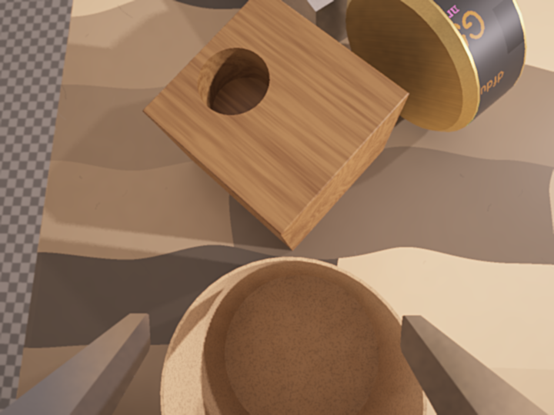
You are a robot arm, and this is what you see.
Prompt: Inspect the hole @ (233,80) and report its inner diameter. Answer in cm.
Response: 3

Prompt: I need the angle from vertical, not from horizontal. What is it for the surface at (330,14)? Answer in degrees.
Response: 0

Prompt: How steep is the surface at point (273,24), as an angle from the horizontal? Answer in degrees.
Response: 0

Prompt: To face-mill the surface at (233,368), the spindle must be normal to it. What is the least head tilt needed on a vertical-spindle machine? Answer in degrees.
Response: 0

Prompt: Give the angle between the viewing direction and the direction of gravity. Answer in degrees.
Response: 13

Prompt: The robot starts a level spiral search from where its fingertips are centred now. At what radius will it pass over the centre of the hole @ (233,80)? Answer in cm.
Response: 10

